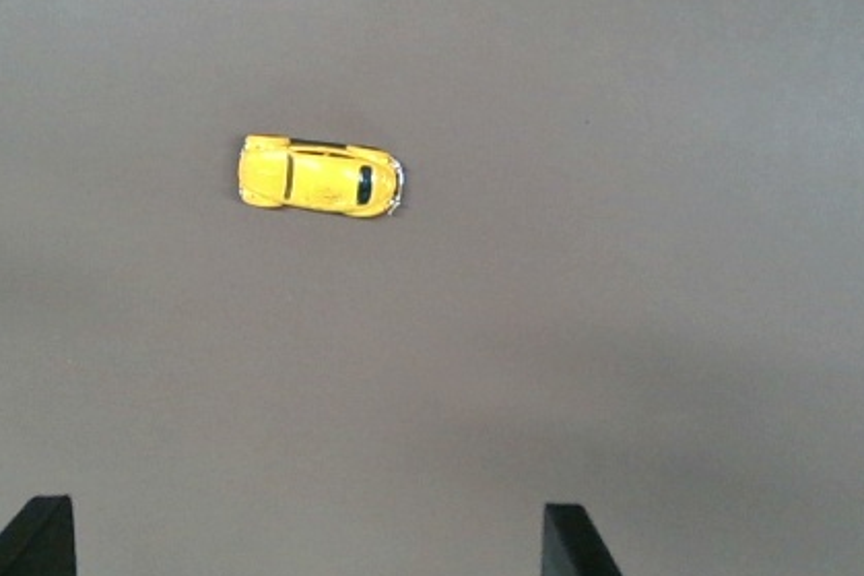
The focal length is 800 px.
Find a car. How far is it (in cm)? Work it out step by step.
Pixel: (337, 178)
Opposite edges: (240, 168), (402, 184)
Apparent size = sqrt((402 - 240)^2 + (184 - 168)^2) = 163 px
True size ≈ 10.8 cm
Depth = focal length * true size / apparent size = 800 * 10.8 / 163 = 53.0 cm
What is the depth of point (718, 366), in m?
0.561
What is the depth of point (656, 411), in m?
0.570
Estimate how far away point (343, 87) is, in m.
0.544
